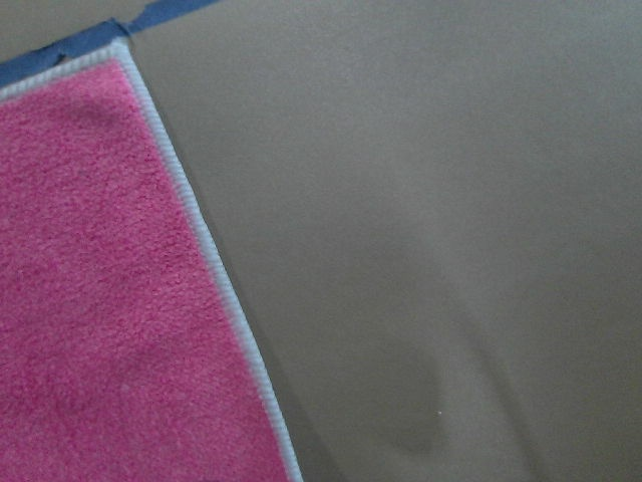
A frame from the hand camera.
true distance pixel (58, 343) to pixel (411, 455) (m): 0.148
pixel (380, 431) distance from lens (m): 0.185
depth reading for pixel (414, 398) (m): 0.186
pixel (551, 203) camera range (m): 0.192
